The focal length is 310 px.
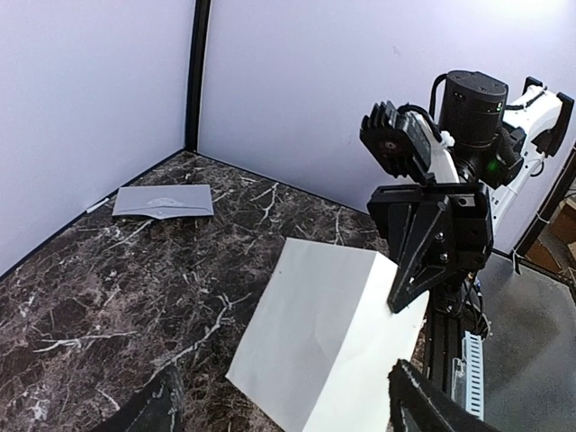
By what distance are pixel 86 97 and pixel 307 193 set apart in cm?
55.7

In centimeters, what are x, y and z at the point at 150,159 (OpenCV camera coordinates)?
(-34.8, -15.5, 77.1)

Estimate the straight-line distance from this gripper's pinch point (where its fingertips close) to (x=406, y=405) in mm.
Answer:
39

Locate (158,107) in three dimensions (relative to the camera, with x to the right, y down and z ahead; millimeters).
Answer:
(-314, -283, 721)

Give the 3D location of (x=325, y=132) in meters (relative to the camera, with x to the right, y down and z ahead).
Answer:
(0.112, -0.213, 0.753)

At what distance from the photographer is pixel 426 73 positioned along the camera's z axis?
0.582 m

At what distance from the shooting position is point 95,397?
11.90 inches

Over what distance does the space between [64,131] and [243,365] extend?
540 mm

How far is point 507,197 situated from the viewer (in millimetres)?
436

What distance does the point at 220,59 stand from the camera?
29.72 inches

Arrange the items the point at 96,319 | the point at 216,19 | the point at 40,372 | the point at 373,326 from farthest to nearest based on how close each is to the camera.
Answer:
1. the point at 216,19
2. the point at 96,319
3. the point at 40,372
4. the point at 373,326

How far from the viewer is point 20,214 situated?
0.433m

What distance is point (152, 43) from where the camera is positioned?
60.1cm

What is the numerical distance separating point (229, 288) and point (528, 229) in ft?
2.520

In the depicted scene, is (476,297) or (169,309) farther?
(476,297)

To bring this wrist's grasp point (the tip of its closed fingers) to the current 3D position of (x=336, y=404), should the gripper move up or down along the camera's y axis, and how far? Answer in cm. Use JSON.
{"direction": "down", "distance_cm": 6.3}

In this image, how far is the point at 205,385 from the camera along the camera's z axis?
357 millimetres

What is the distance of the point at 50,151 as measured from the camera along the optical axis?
18.26 inches

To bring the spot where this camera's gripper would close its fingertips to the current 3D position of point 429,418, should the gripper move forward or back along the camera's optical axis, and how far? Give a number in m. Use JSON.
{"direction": "back", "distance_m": 0.031}

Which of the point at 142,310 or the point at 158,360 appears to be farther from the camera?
the point at 142,310

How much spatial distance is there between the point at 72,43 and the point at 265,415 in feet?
2.205

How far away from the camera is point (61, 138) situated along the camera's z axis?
47.8 centimetres

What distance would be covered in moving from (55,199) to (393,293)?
0.623 m

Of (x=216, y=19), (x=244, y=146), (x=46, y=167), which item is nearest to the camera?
(x=46, y=167)

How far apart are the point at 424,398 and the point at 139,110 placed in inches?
30.07

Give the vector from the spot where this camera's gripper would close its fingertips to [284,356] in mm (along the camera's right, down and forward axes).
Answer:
(0, 41, 104)

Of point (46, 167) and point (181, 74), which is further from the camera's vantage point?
point (181, 74)
